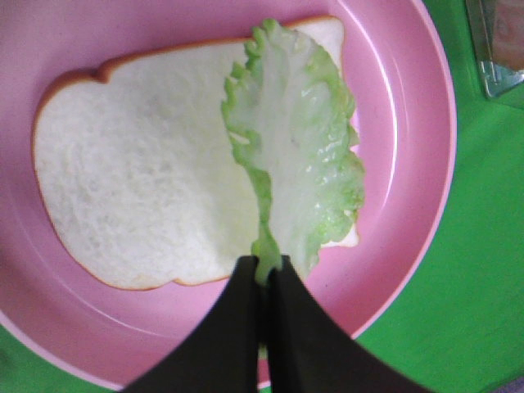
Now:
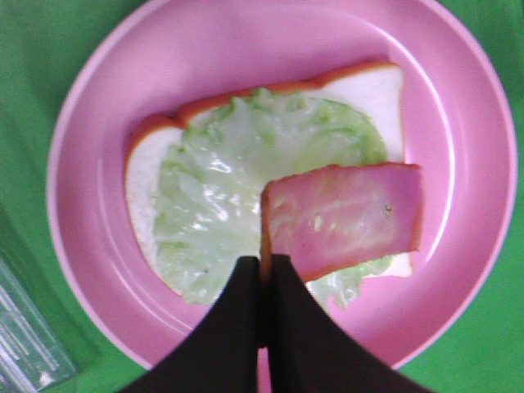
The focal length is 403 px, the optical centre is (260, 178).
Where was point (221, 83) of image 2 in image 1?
[147, 35]
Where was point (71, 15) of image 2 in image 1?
out of view
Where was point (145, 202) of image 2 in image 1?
[58, 171]
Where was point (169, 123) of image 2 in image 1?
[87, 76]
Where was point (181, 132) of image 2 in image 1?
[101, 86]
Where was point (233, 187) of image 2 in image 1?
[165, 150]
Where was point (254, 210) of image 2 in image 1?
[190, 178]
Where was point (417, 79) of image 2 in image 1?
[357, 38]
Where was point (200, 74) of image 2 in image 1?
[122, 23]
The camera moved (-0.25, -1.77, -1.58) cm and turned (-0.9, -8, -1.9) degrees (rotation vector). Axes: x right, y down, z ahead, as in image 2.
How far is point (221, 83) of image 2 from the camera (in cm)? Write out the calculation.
Same point in image 1: (147, 35)
Lens distortion: small
Corrected for the turn = (147, 35) rotated by (0.9, 8, 1.9) degrees = (210, 29)
Disparity in y = 29 - 83 = -54 px
Pixels from centre = 29 - 178 = -149 px
Depth = (focal length * move down - pixels from centre * move ahead) / disparity = (403 * (-1.77) - (-149) * (-1.58)) / (-54) = (-713.31 - 235.42) / (-54) = -948.73 / (-54) = 17.6 cm
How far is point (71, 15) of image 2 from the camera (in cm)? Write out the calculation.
Same point in image 1: out of view, so can't triangulate
Depth ≈ 16.9 cm
